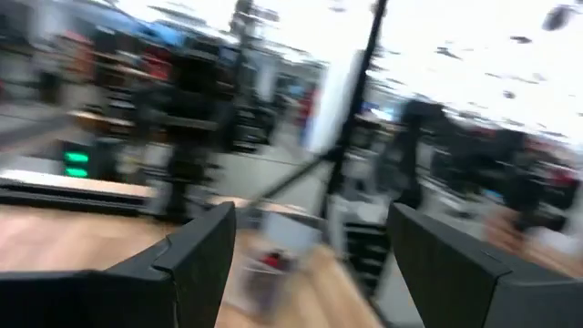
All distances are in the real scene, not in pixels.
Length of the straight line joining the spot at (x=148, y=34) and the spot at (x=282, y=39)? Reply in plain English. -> Straight-line distance, the spot at (x=148, y=34) to the spot at (x=282, y=39): 1.91 metres.
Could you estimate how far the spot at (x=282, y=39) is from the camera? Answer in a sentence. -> The estimated depth of the spot at (x=282, y=39) from the camera is 4.00 metres.
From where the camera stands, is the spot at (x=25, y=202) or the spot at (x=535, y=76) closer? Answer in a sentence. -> Between the spot at (x=25, y=202) and the spot at (x=535, y=76), the one more in the foreground is the spot at (x=25, y=202).
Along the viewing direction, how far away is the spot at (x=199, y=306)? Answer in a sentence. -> The camera's distance to the spot at (x=199, y=306) comes out to 0.07 metres.
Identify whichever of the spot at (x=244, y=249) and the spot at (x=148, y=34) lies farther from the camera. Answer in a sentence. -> In terms of distance to the camera, between the spot at (x=244, y=249) and the spot at (x=148, y=34) the larger belongs to the spot at (x=148, y=34).
